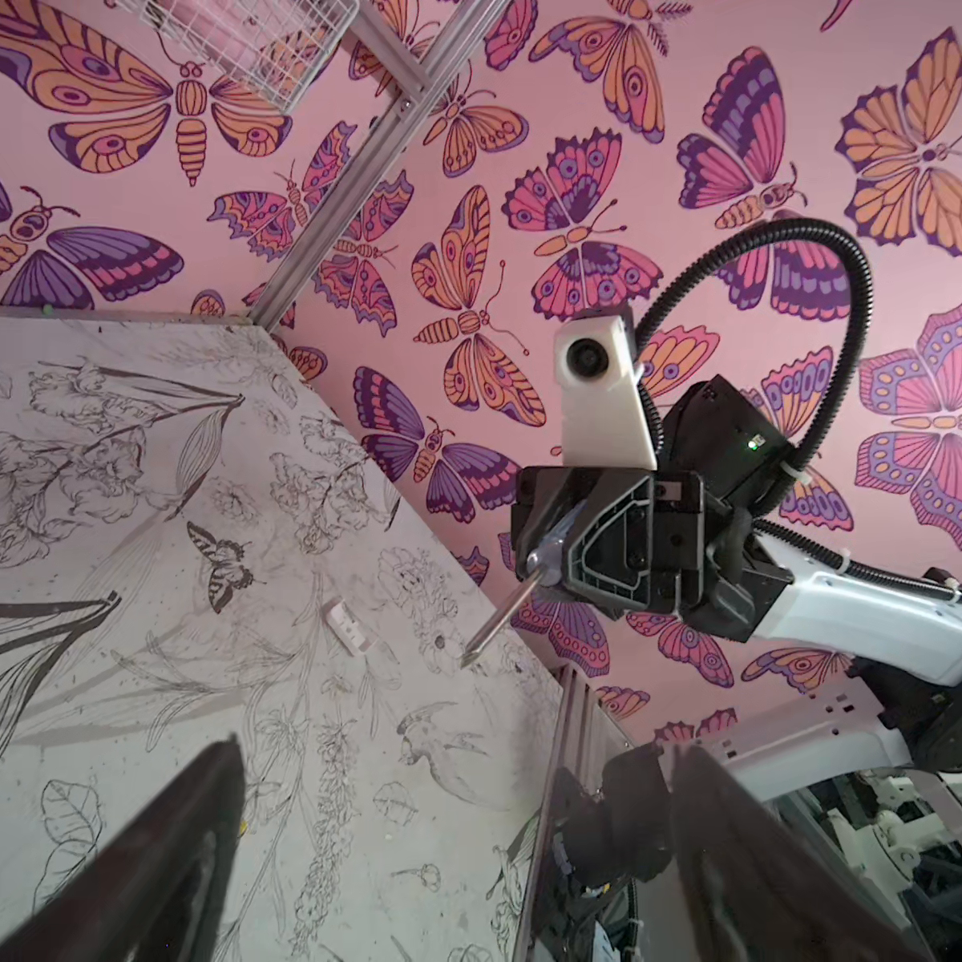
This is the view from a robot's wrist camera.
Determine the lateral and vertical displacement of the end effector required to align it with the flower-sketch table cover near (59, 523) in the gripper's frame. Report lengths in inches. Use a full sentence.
In the end effector's frame, pointing the fingers straight at the flower-sketch table cover near (59, 523) calls for a shift of 11.8 inches to the left and 5.3 inches down.
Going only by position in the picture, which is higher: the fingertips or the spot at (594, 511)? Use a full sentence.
The spot at (594, 511) is higher in the picture.
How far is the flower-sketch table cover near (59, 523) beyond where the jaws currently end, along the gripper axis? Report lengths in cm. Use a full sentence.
For the fingertips to be even with the flower-sketch table cover near (59, 523), the arm must advance 30.1 centimetres.
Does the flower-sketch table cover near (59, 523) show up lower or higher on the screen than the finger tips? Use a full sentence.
In the frame, the flower-sketch table cover near (59, 523) appears higher than the finger tips.
